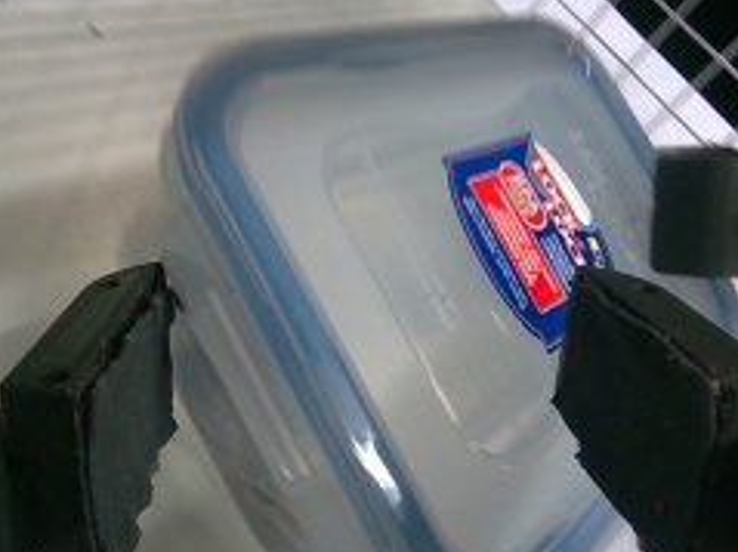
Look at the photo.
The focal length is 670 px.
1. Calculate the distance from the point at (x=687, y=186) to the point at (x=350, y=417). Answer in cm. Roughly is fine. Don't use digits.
nine centimetres
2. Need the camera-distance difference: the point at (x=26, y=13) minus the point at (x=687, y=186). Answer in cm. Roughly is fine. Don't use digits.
three centimetres
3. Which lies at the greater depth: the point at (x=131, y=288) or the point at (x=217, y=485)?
the point at (x=217, y=485)
